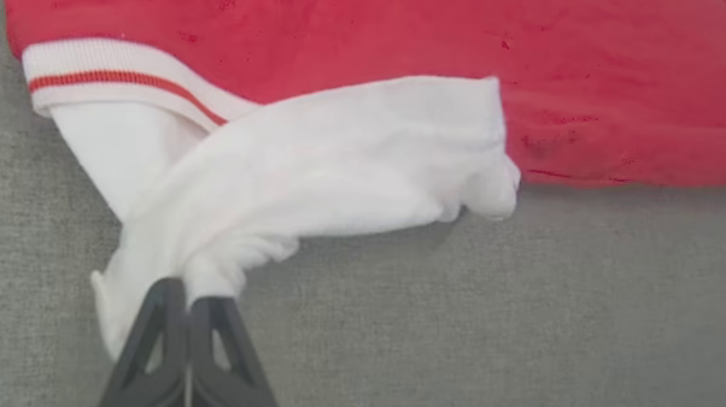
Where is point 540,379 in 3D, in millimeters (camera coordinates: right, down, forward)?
(64, 66, 238)

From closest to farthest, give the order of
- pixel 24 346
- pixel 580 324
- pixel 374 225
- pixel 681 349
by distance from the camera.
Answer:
pixel 24 346
pixel 374 225
pixel 580 324
pixel 681 349

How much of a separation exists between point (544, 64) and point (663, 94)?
0.223ft

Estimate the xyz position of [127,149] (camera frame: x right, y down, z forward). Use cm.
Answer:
(-5.9, -1.4, 14.3)

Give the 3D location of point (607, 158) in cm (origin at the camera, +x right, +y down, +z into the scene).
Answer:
(9.2, -1.7, 26.1)

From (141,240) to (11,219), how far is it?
0.038 metres

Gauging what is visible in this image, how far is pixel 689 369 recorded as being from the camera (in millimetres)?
293

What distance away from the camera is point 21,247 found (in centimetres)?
13.7

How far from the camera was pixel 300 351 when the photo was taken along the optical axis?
17.9cm

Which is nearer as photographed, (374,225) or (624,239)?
(374,225)

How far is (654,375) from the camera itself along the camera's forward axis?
0.278 meters

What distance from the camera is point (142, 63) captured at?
5.80 inches

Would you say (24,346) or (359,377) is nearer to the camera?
(24,346)

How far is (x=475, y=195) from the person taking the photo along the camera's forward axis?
8.69 inches

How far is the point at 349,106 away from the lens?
0.184 m

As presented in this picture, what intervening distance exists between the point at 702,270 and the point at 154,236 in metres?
0.271

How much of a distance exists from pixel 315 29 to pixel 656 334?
0.634ft

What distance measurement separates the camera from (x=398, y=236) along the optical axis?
0.212 m

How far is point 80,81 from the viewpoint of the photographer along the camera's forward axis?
13.9 cm

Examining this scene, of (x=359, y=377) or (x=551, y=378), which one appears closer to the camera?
(x=359, y=377)

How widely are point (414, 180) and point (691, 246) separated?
0.597 ft

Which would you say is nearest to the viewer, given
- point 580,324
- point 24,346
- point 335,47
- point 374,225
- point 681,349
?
point 24,346

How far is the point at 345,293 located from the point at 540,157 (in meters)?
0.099
